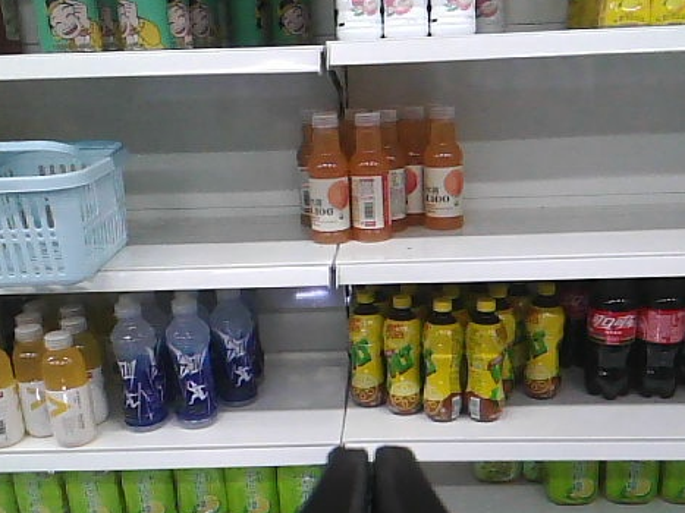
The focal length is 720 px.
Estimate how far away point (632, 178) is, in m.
1.325
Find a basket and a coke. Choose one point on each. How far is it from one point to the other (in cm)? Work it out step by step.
Basket: at (38, 205), depth ≈ 94.0 cm
Coke: at (612, 312), depth ≈ 120.0 cm
Offset in the image plane ≈ 83.8 cm
Depth offset = 120.0 - 94.0 = 26.0 cm
Total distance = √(offset in the image plane² + depth offset²) = √(83.8² + 26.0²) = 87.7 cm
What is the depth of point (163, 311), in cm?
123.5
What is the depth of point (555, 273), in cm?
103.6
